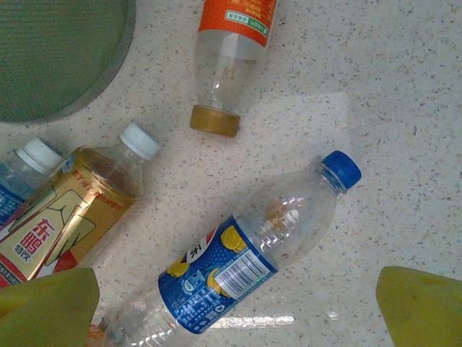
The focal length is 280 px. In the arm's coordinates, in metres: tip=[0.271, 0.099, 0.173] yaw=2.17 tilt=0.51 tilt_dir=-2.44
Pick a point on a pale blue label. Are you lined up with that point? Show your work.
Pale blue label: at (224, 267)
Going straight down, the gripper lands at: (244, 233)
Error right in the image ≈ -0.014 m
Error up in the image ≈ -0.023 m
Image right, in the arm's axes = (cos(yaw), sin(yaw)) = (cos(2.17), sin(2.17)) = (-0.564, 0.826)
Image up, in the arm's axes = (-sin(yaw), cos(yaw)) = (-0.826, -0.564)
Move = error right * image right + error up * image up = -0.014 * (-0.564, 0.826) + (-0.023) * (-0.826, -0.564) = (0.027, 0.001) m
Goal = tip + move = (0.271, 0.099) + (0.027, 0.001) = (0.298, 0.100) m
Distance to move = sqrt(0.027^2 + 0.001^2) = 0.027 m
Lined up (within 0.02 m)? 0.027 >= 0.02, so no
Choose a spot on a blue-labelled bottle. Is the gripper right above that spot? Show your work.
Blue-labelled bottle: at (283, 220)
Going straight down, the gripper lands at: (244, 233)
Error right in the image ≈ 0.028 m
Error up in the image ≈ 0.009 m
Image right, in the arm's axes = (cos(yaw), sin(yaw)) = (cos(2.17), sin(2.17)) = (-0.564, 0.826)
Image up, in the arm's axes = (-sin(yaw), cos(yaw)) = (-0.826, -0.564)
Move = error right * image right + error up * image up = 0.028 * (-0.564, 0.826) + 0.009 * (-0.826, -0.564) = (-0.023, 0.018) m
Goal = tip + move = (0.271, 0.099) + (-0.023, 0.018) = (0.248, 0.117) m
Distance to move = sqrt((-0.023)^2 + 0.018^2) = 0.029 m
Lined up (within 0.02 m)? 0.029 >= 0.02, so no
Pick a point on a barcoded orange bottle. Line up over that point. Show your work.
Barcoded orange bottle: at (234, 28)
Going straight down, the gripper lands at: (244, 233)
Error right in the image ≈ -0.004 m
Error up in the image ≈ 0.146 m
Image right, in the arm's axes = (cos(yaw), sin(yaw)) = (cos(2.17), sin(2.17)) = (-0.564, 0.826)
Image up, in the arm's axes = (-sin(yaw), cos(yaw)) = (-0.826, -0.564)
Move = error right * image right + error up * image up = -0.004 * (-0.564, 0.826) + 0.146 * (-0.826, -0.564) = (-0.118, -0.086) m
Goal = tip + move = (0.271, 0.099) + (-0.118, -0.086) = (0.153, 0.013) m
Distance to move = sqrt((-0.118)^2 + (-0.086)^2) = 0.146 m
Lined up to begin with (within 0.02 m)? 0.146 >= 0.02, so no
